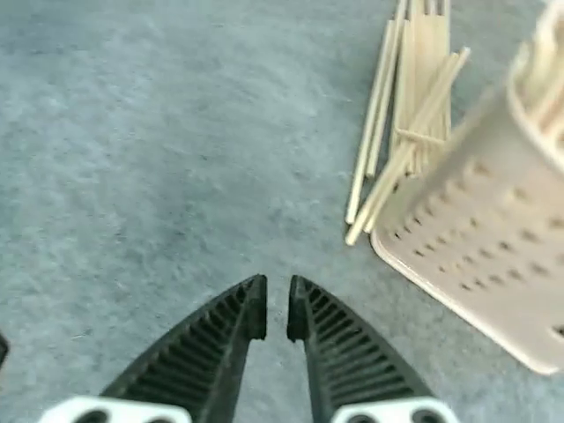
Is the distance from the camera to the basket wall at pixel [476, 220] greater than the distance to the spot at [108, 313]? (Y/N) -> N
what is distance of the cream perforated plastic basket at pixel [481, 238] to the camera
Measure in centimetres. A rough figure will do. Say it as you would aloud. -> eighteen centimetres
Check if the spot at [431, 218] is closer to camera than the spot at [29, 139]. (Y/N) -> Y
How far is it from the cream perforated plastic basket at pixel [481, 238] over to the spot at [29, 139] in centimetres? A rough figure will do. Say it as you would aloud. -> twenty-eight centimetres
